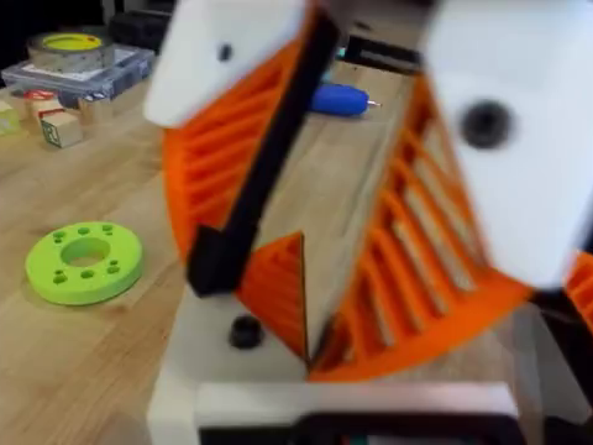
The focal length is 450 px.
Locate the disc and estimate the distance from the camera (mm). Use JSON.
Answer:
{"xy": [84, 261], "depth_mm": 390}

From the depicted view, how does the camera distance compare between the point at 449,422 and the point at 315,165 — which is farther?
the point at 315,165

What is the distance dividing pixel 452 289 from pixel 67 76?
670 millimetres

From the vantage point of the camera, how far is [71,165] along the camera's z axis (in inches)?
20.37

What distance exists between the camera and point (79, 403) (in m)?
0.293

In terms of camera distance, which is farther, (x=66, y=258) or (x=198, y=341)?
(x=66, y=258)

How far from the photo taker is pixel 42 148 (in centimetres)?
53.8

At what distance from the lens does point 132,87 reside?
2.340 ft

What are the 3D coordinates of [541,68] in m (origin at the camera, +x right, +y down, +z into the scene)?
(0.052, -0.033, 0.095)

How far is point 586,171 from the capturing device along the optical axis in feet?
0.304

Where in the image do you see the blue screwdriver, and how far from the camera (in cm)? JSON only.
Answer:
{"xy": [339, 100], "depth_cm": 68.4}

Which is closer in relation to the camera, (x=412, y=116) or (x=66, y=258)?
(x=412, y=116)

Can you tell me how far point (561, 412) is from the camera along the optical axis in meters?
0.323

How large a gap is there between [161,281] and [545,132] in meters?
0.345

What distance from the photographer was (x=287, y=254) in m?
0.162

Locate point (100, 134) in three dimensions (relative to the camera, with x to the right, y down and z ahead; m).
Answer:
(-0.250, -0.113, 0.583)

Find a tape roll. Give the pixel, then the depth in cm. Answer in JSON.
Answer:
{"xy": [71, 50], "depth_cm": 64.2}

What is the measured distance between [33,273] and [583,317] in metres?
0.366

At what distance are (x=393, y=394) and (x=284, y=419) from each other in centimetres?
2.5

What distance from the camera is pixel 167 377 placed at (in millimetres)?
115
